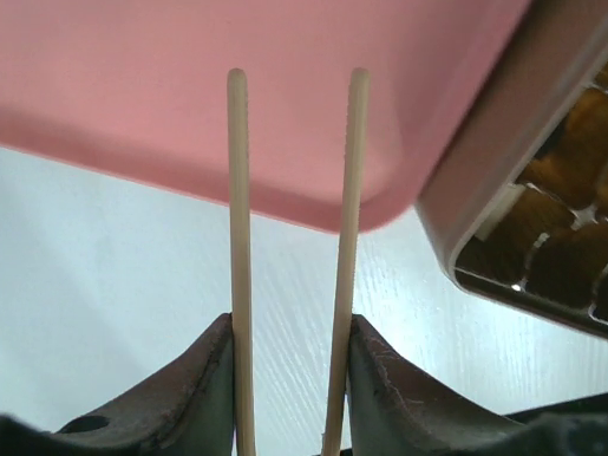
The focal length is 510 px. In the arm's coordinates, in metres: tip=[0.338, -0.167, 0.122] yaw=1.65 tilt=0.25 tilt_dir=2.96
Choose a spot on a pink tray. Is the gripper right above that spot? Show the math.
Pink tray: pixel (71, 67)
Where the gripper would land: (278, 161)
Gap right in the image ≈ -0.083 m
Gap up in the image ≈ 0.046 m
Image right, in the arm's axes = (cos(yaw), sin(yaw)) = (cos(1.65), sin(1.65)) = (-0.079, 0.997)
Image up, in the arm's axes = (-sin(yaw), cos(yaw)) = (-0.997, -0.079)
Move = gap right × image right + gap up × image up = -0.083 × (-0.079, 0.997) + 0.046 × (-0.997, -0.079) = (-0.039, -0.086) m
New position = tip + move = (0.338, -0.167) + (-0.039, -0.086) = (0.299, -0.253) m
Distance to move = √((-0.039)² + (-0.086)²) = 0.094 m
Lined up (within 0.02 m)? 0.094 ≥ 0.02, so no
